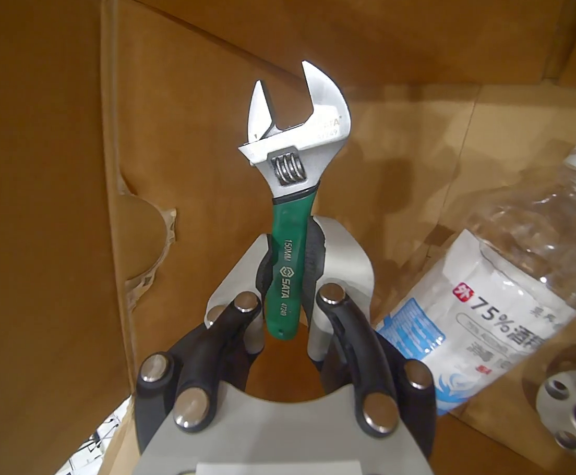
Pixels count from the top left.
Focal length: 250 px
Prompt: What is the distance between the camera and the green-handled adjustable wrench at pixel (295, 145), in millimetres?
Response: ~104 mm

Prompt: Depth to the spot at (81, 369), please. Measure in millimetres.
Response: ~126 mm

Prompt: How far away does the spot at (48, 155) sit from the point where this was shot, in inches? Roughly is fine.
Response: ~4 in

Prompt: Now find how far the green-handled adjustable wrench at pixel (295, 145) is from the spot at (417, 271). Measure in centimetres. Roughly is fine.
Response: ~13 cm

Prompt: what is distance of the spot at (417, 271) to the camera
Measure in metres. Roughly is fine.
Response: ~0.17 m

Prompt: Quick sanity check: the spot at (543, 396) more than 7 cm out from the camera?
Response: Yes

